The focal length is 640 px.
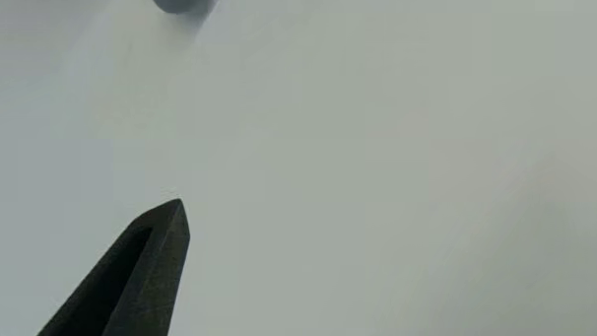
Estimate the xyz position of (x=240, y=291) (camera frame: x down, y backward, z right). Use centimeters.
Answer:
(5.9, -30.4, -2.7)

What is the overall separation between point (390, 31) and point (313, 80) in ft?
0.130

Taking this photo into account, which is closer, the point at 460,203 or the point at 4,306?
the point at 460,203

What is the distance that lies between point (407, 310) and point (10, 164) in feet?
0.765

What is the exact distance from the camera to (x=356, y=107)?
0.277 m

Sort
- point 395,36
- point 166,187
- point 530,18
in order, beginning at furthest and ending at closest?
point 166,187 > point 395,36 > point 530,18

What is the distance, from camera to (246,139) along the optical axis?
30.0 cm

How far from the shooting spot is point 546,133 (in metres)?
0.241

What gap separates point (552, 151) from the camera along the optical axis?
0.240 m

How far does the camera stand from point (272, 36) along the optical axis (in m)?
0.294

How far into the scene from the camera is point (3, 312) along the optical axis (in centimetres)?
37.3

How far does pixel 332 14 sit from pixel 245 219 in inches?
3.92

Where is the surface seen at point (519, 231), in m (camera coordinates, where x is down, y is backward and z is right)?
(0.025, -0.245, 0.089)

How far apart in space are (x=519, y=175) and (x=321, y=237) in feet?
0.298

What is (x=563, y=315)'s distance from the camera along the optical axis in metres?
0.237

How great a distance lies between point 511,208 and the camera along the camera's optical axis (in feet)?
0.809

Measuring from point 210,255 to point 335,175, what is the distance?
0.250 ft

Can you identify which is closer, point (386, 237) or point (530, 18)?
point (530, 18)

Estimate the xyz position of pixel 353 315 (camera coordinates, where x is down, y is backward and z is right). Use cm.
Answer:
(6.6, -27.8, 2.5)

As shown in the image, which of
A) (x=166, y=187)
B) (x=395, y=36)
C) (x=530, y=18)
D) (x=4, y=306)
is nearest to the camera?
(x=530, y=18)

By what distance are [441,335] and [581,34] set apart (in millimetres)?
132

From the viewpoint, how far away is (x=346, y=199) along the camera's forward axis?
0.915ft

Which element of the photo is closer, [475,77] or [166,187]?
[475,77]
